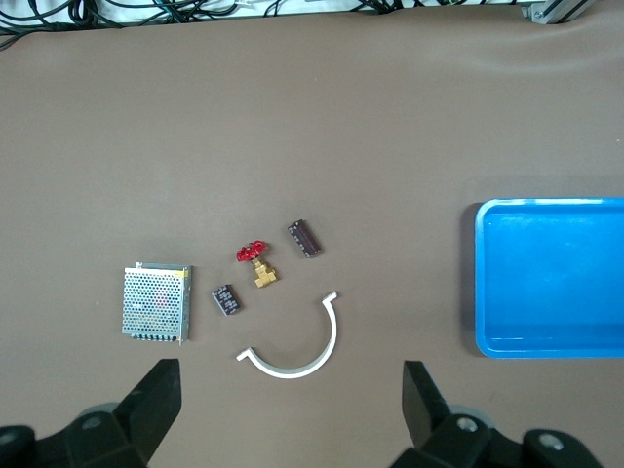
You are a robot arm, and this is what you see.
Input: The white curved clip near (269, 370) doesn't move. Which direction in the frame, up or down, does the perforated metal power supply box near (157, 290) have to travel to reach it?
Output: down
Input: Horizontal position check: is the white curved clip near (269, 370) right or left of the perforated metal power supply box near (157, 290) in the image?
Output: right
Input: The perforated metal power supply box near (157, 290) narrower than 7 in? Reply YES or NO.
Output: YES
